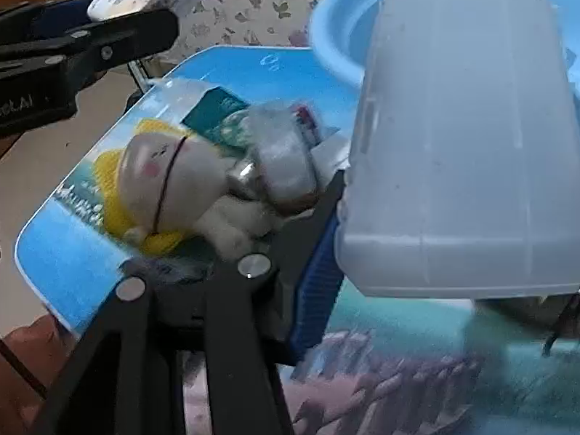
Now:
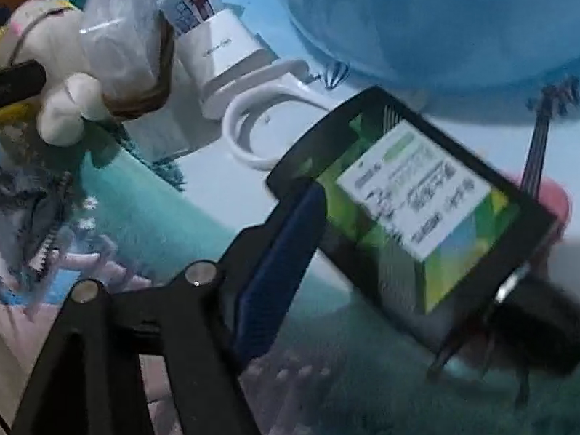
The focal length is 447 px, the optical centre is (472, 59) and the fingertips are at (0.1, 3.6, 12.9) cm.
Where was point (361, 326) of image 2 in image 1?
[492, 330]
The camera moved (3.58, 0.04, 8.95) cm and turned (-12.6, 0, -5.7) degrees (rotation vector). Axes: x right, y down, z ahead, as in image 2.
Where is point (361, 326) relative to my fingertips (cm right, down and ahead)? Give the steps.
In image 1: (492, 330)
Lens distortion: too large to triangulate
Estimated depth ≈ 12.6 cm
Right of the camera ≈ -3.7 cm
Down from the camera ≈ 8.9 cm
From the fingertips = (right, down, depth) - fingertips = (-3.7, 8.9, 12.6) - (0.1, 3.6, 12.9) = (-3.8, 5.3, -0.3) cm
Would closing now pinch that exact spot? no
